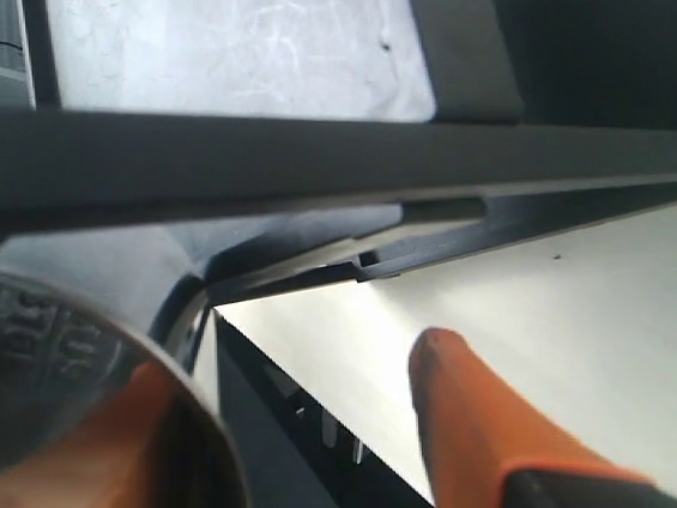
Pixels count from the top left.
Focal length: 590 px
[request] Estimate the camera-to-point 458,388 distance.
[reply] 94 mm
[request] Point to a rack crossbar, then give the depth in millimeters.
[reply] 301,158, 75 mm
